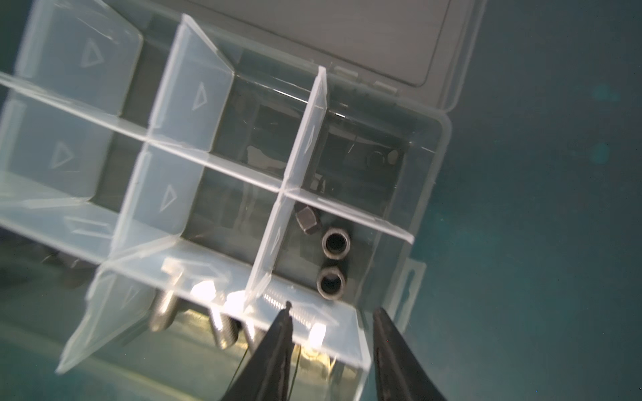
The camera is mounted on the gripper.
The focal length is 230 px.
viewer distance to the surface at [139, 83] (centimetres)	17.4
d(the surface at [129, 252], the surface at [202, 231]) (centimetres)	4.6
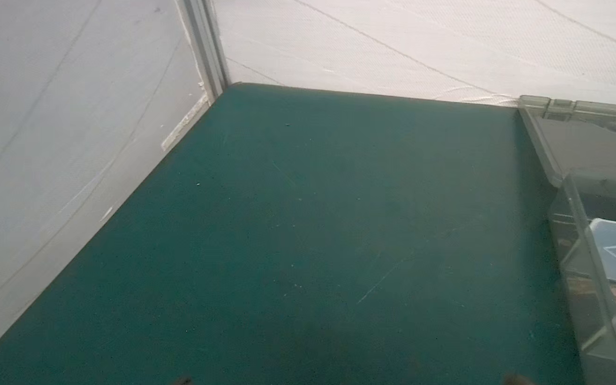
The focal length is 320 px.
viewer distance to the surface at [19, 269] (centimetres)	29.6
d(the surface at [601, 370], the surface at [154, 227]) (centimetres)	35.0
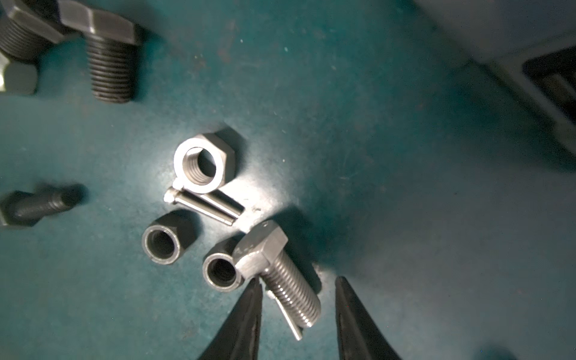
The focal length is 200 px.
viewer distance to the surface at [106, 77] (centimetres)	8.6
d(the surface at [135, 281], the surface at [158, 308]) (centimetres)	2.1
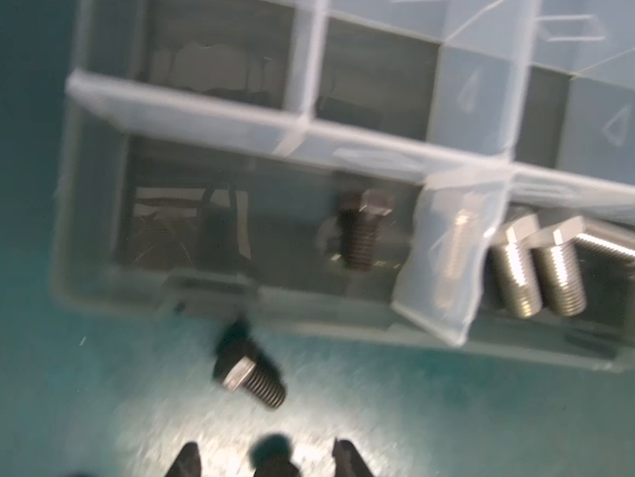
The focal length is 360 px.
viewer distance to the surface at [292, 2] (centimetres)	16.9
d(the surface at [217, 447], the surface at [317, 196]) (centimetres)	12.5
